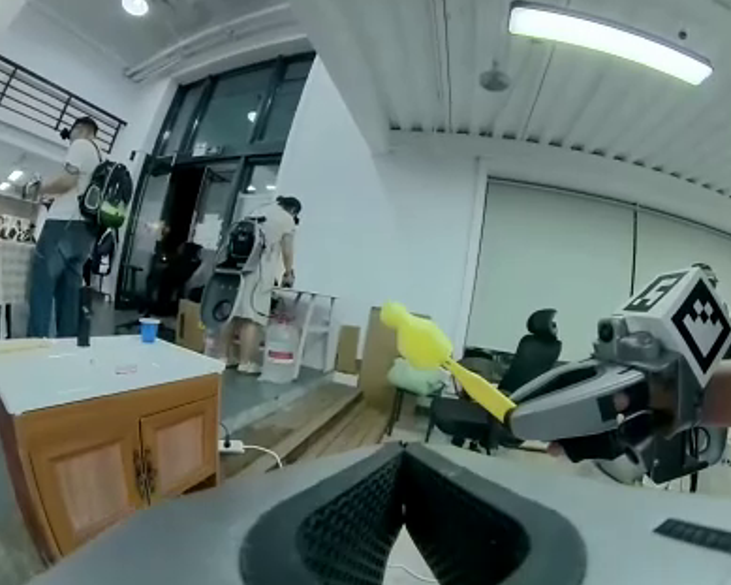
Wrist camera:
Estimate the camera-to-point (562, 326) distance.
2.49 metres

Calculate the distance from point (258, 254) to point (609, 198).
3.63 metres

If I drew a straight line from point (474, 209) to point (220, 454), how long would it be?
2.88 metres

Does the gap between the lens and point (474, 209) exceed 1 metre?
yes

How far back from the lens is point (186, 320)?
2.73 metres

